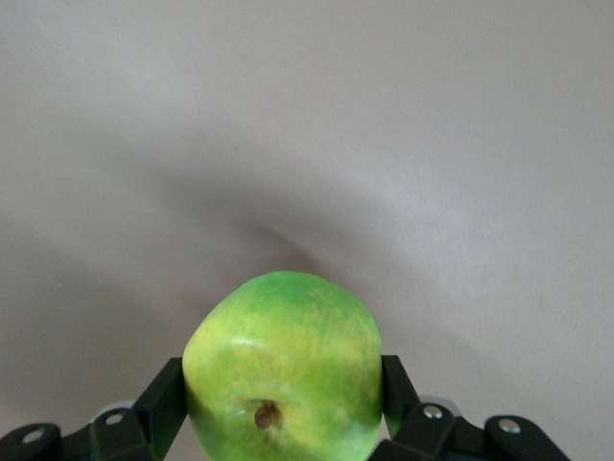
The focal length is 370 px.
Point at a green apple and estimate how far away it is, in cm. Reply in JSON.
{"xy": [282, 362], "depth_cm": 12.2}
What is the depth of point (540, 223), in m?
0.25
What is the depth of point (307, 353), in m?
0.12
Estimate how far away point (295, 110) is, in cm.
26.4
